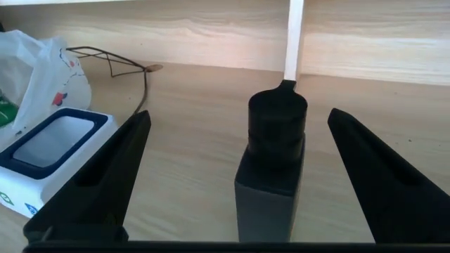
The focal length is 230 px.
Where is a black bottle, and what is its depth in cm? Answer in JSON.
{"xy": [269, 171], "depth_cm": 13.0}
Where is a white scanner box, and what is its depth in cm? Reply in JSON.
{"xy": [46, 157], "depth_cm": 23.8}
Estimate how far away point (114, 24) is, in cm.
60.1
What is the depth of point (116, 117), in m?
0.413
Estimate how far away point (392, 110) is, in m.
0.343
